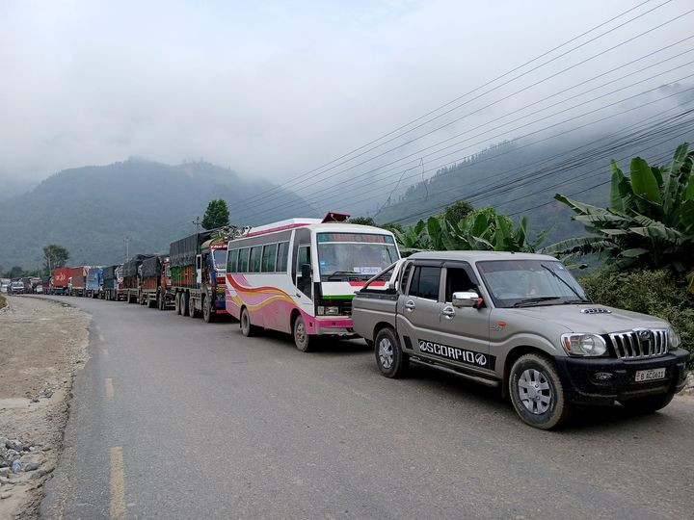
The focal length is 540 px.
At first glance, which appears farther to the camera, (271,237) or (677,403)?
(271,237)

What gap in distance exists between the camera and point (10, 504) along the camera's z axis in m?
4.11

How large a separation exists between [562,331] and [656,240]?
271 inches

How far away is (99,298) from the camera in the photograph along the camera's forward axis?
52.3 metres

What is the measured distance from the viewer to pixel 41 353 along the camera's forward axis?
11.9 meters

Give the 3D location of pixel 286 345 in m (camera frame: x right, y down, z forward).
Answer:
(-1.43, 2.02, 12.73)

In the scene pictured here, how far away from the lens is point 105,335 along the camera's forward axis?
1566 cm

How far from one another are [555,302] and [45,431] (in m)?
6.00

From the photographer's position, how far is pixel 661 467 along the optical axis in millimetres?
4562

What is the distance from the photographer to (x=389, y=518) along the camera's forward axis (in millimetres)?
3654

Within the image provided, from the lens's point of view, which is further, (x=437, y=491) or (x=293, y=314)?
(x=293, y=314)

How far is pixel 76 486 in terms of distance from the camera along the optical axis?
4.32 metres

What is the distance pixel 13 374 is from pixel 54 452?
507 centimetres

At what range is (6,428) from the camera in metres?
6.14

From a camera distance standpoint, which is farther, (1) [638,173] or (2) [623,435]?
(1) [638,173]

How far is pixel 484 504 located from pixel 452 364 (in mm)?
3063

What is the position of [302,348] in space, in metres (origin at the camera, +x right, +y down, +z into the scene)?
(-0.95, 1.87, 11.38)

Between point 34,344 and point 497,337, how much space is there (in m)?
12.2

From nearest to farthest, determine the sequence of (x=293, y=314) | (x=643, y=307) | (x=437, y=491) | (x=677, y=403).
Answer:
(x=437, y=491), (x=677, y=403), (x=643, y=307), (x=293, y=314)

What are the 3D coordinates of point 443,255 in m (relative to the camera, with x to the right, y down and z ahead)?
(1.35, -0.06, 7.49)

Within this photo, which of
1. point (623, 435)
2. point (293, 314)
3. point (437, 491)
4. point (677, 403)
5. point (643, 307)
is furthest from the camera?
point (293, 314)

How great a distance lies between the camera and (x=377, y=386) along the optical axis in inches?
307

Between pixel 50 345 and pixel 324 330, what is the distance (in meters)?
7.56
